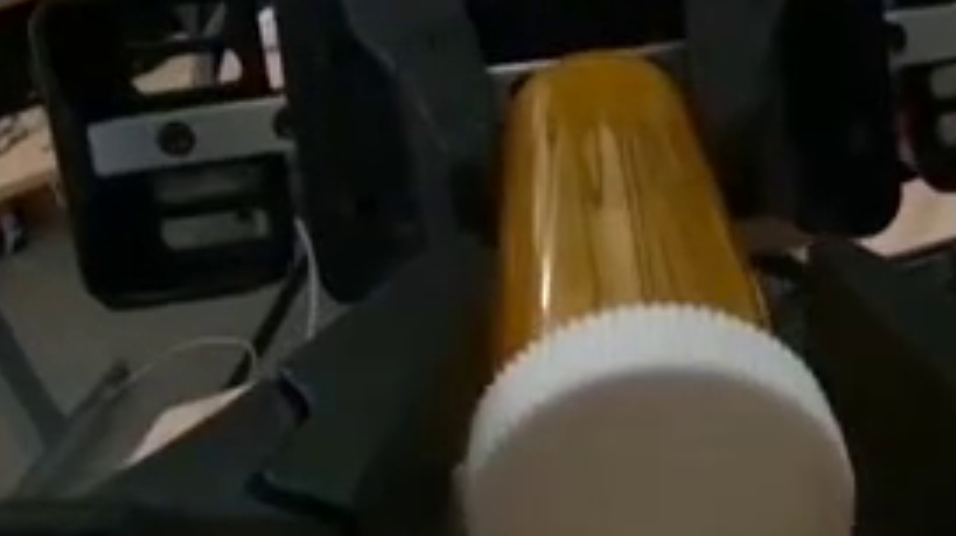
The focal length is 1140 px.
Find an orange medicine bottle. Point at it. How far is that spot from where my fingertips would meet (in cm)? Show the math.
Where the fingertips would meet: at (673, 300), depth: about 11.0 cm
Orange medicine bottle: at (656, 481), depth: about 7.2 cm
Forward = object depth - fingertip depth = 7.2 - 11.0 = -3.8 cm
Right of the fingertips: about -0.4 cm
Down from the fingertips: about 0.5 cm
Distance = sqrt(forward^2 + right^2 + down^2) = sqrt((-3.8)^2 + (-0.4)^2 + 0.5^2) = 3.9 cm
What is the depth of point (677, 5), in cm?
19.5
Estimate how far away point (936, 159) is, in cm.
19.7
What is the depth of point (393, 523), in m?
0.07
